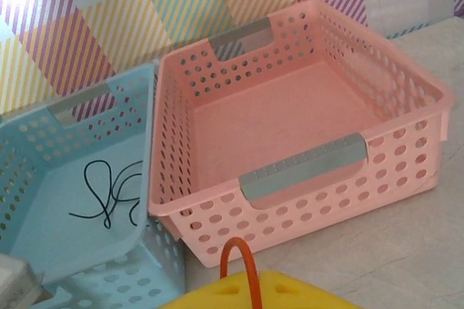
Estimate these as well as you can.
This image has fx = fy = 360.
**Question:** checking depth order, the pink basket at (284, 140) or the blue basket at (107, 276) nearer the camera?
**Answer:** blue basket

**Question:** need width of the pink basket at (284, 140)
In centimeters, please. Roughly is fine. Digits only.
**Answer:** 21

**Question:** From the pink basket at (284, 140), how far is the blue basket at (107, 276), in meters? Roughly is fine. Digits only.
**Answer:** 0.21

